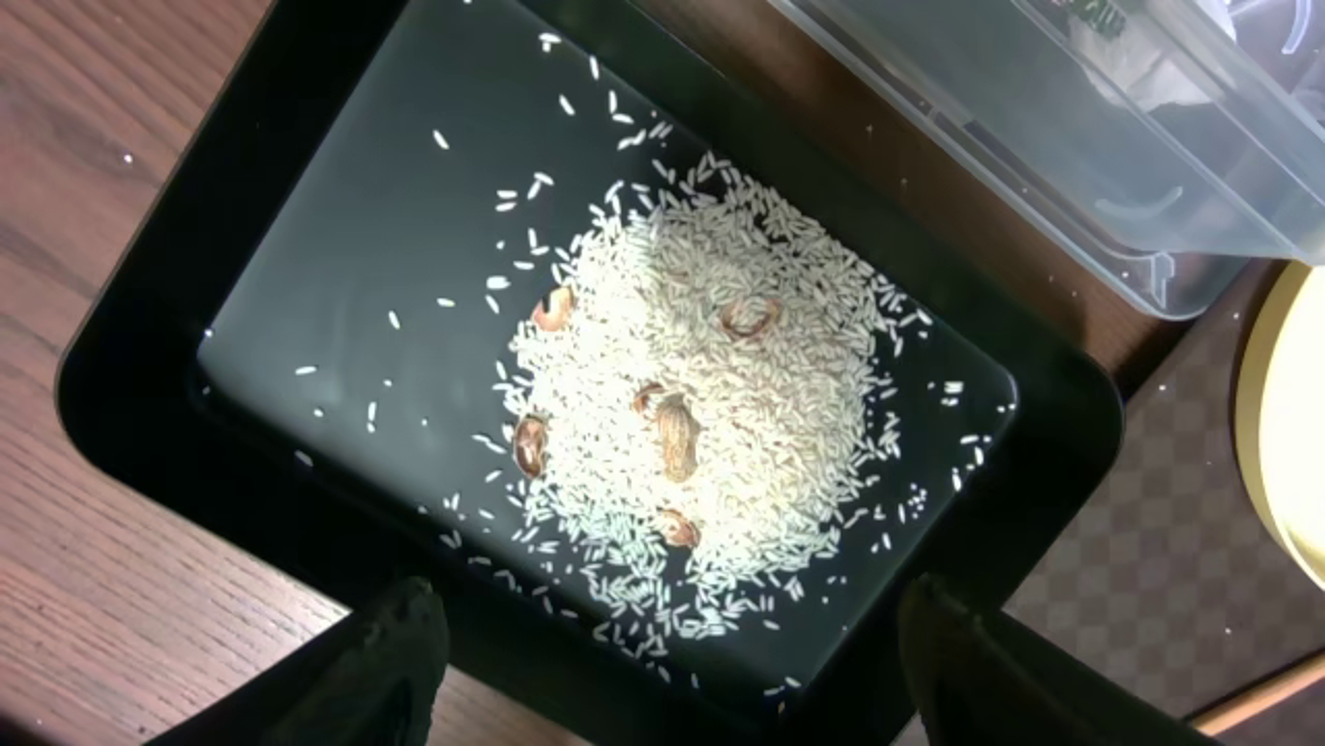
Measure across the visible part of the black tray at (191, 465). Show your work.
Actual size ≈ 26.5 cm
Edges: (198, 138), (928, 567)
Size in pixels = √((928 − 198)² + (567 − 138)²) = 847 px
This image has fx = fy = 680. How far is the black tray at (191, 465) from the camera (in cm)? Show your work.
Depth = focal length × actual size ÷ size in pixels = 680 × 26.5 ÷ 847 = 21.3 cm
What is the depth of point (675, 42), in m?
0.181
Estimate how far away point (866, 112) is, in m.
0.223
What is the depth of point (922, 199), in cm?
22.9
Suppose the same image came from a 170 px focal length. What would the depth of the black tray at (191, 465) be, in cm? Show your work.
Depth = focal length × actual size ÷ size in pixels = 170 × 26.5 ÷ 847 = 5.3 cm
